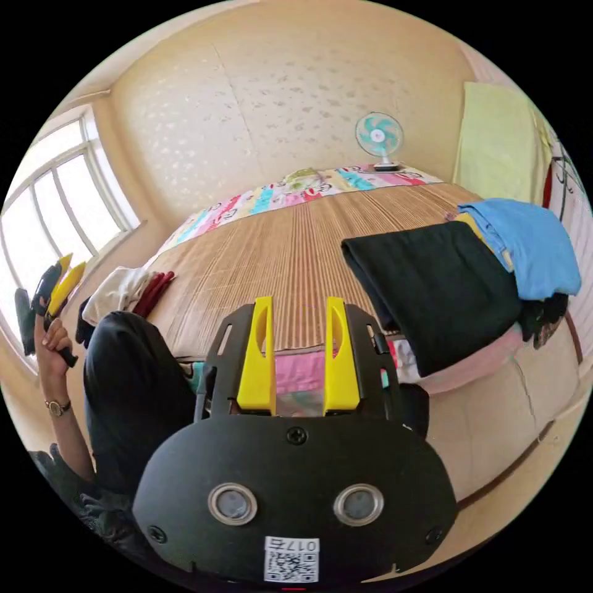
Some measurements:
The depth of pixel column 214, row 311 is 16 in.
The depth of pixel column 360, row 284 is 13 in.
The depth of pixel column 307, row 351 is 11 in.
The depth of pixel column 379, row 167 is 38 in.
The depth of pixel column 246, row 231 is 28 in.
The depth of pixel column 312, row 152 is 44 in.
